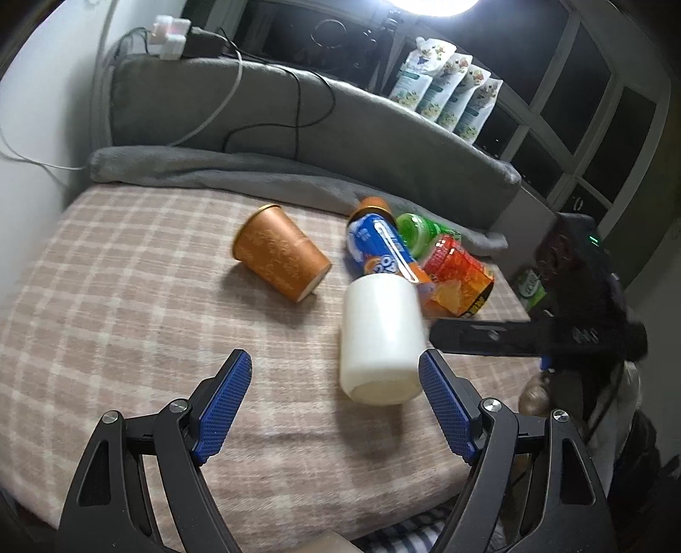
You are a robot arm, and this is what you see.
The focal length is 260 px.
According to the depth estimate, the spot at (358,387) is 0.178m from the camera.
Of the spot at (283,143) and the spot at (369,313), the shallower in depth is the spot at (369,313).
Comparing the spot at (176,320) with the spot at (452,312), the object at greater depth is the spot at (452,312).
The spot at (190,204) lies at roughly 0.308m from the camera.
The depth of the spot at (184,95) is 0.268m.
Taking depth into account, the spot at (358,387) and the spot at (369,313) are 0.057m apart.
